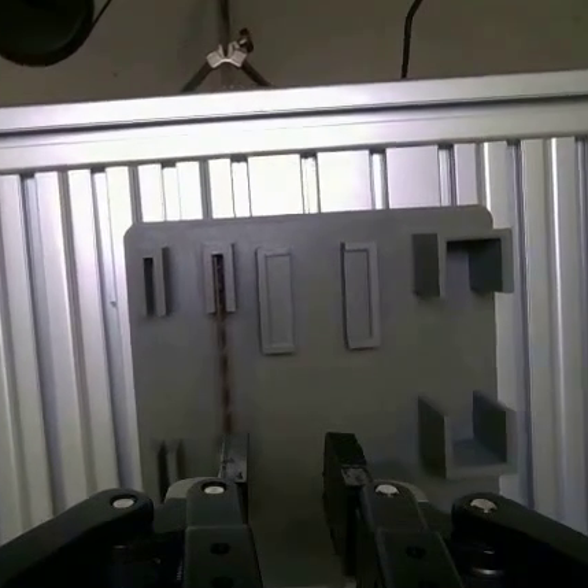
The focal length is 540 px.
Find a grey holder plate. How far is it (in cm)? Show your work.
Location: (362, 310)
Edges: (137, 409), (496, 389)
Span in the image = √((496 - 137)² + (409 - 389)²) = 360 px
Physical span ≈ 20.5 cm
Depth = focal length · physical span / span in the image = 540 · 20.5 / 360 = 30.8 cm
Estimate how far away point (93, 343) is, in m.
0.31
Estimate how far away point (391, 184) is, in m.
0.31
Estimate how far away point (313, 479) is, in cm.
31.0
